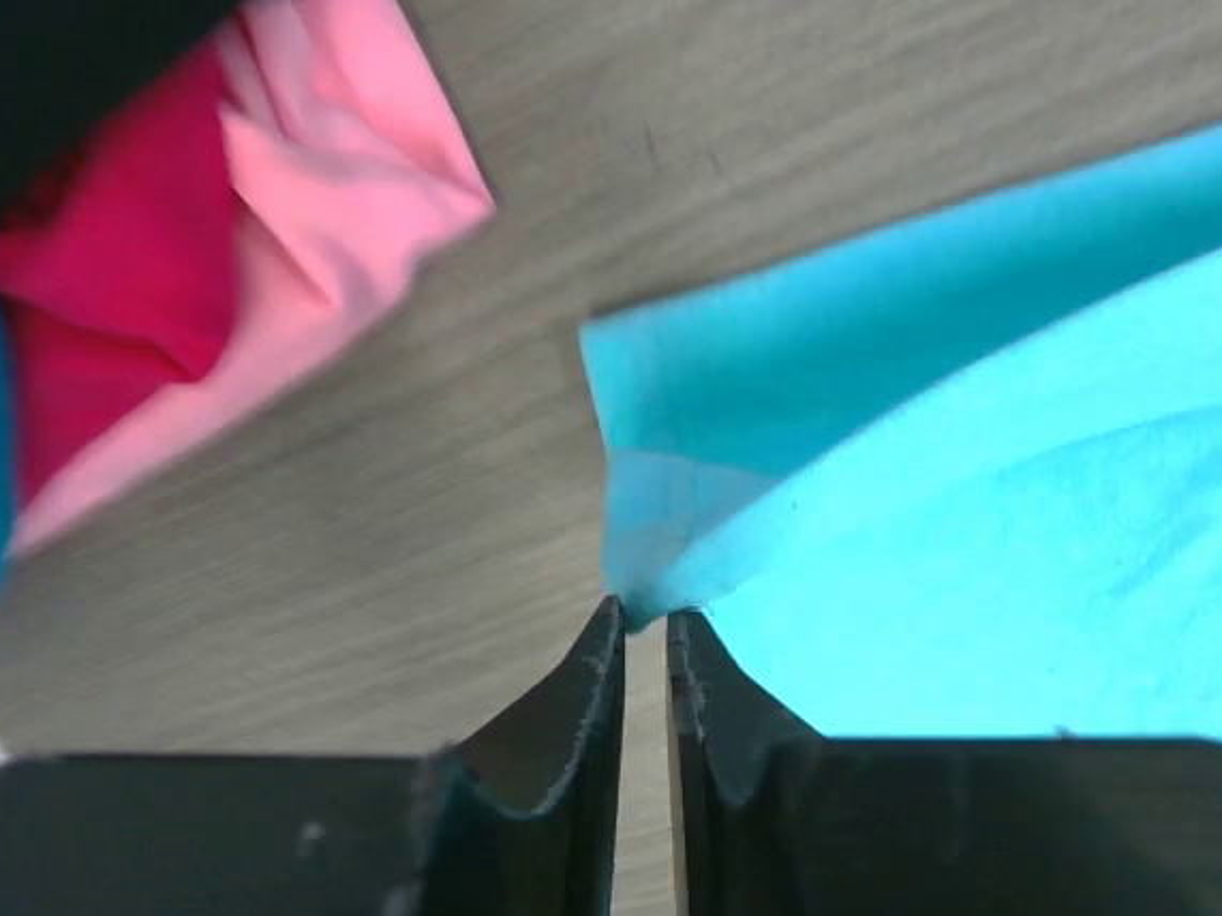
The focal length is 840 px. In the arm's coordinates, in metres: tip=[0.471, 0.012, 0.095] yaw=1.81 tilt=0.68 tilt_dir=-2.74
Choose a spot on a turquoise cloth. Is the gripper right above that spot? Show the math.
Turquoise cloth: at (994, 465)
Where the gripper would land: (659, 601)
Error right in the picture ≈ 0.077 m
Error up in the picture ≈ 0.017 m
Picture right, in the arm's axes = (cos(yaw), sin(yaw)) = (cos(1.81), sin(1.81)) = (-0.237, 0.972)
Picture up, in the arm's axes = (-sin(yaw), cos(yaw)) = (-0.972, -0.237)
Move = error right · picture right + error up · picture up = 0.077 · (-0.237, 0.972) + 0.017 · (-0.972, -0.237) = (-0.035, 0.071) m
Target = tip + move = (0.471, 0.012) + (-0.035, 0.071) = (0.436, 0.083) m
Distance to move = √((-0.035)² + 0.071²) = 0.079 m
Lined up (within 0.02 m)? 0.079 ≥ 0.02, so no
